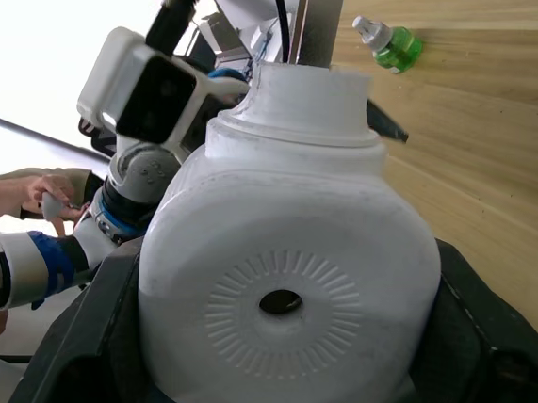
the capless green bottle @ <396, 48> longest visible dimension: 0.080 metres
